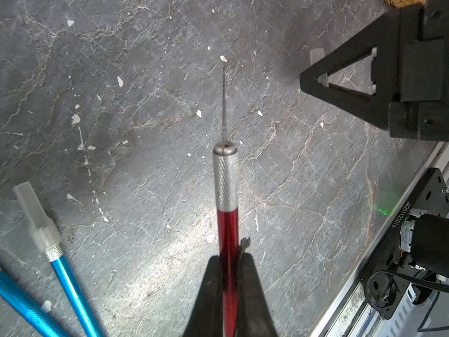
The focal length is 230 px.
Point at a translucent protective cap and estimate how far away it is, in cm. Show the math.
Pixel: (44, 232)
Endpoints: (19, 184), (51, 247)
Span in pixels = sqrt((51 - 19)^2 + (247 - 184)^2) = 71 px
True span ≈ 3.9 cm
Distance from the camera = focal length * true span / span in pixels = 230 * 3.9 / 71 = 12.6 cm
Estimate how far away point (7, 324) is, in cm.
13.8
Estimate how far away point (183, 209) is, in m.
0.182
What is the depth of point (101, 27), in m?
0.160
